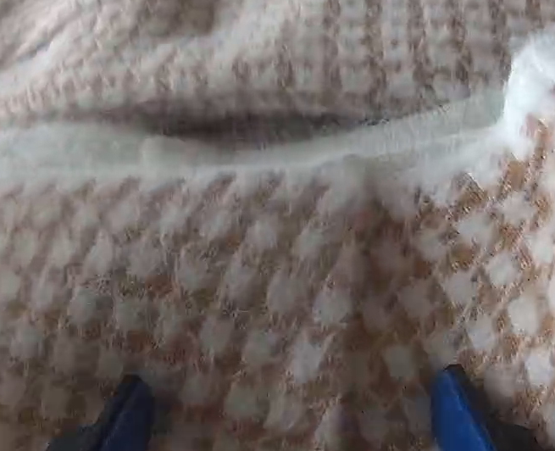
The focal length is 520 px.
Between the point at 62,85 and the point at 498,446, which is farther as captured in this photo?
the point at 62,85

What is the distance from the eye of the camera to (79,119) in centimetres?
17.4

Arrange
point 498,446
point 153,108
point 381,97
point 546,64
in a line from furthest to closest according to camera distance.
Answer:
point 153,108
point 381,97
point 546,64
point 498,446

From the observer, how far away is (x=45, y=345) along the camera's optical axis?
0.415 ft

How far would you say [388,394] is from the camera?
11.8 centimetres

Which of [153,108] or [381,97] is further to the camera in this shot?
[153,108]

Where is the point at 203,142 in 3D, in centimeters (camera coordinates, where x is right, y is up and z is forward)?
(-2.3, 2.5, 15.7)

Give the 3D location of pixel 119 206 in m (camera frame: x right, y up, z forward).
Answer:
(-0.043, 0.005, 0.138)

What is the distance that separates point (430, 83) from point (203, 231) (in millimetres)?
74

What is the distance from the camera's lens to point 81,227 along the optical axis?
13.7cm

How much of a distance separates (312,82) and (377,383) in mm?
84

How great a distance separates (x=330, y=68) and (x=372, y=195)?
4.1 centimetres

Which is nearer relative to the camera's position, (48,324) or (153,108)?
(48,324)

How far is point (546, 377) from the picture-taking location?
0.10 metres

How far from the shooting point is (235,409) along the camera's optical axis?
0.12 meters

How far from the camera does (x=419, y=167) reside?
0.13 m

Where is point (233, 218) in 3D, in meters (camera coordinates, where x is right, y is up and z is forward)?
(-0.011, 0.002, 0.134)

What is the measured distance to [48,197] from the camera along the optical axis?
0.15 meters

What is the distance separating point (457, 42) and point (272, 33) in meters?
0.06

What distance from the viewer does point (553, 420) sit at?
98mm

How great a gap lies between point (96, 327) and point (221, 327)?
33mm

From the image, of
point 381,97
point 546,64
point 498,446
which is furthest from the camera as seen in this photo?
point 381,97

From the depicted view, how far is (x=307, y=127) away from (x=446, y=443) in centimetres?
9.5
